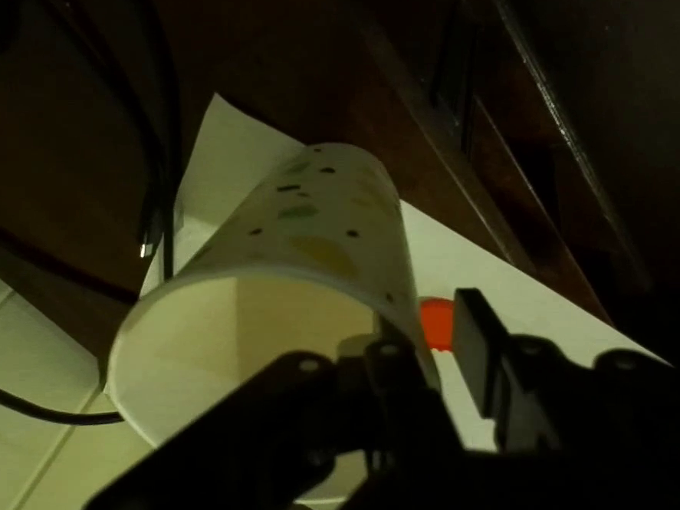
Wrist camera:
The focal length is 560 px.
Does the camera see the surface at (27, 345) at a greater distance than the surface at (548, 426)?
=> Yes.
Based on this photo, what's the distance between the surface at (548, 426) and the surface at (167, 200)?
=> About 7.5 in.
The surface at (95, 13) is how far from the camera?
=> About 8.2 in.
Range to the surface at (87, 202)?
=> About 10.7 in.
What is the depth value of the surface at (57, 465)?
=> About 13.0 in.
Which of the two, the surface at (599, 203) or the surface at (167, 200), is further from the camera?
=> The surface at (599, 203).
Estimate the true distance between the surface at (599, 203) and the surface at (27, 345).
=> About 17.7 in.
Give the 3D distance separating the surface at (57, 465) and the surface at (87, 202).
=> About 6.5 in.
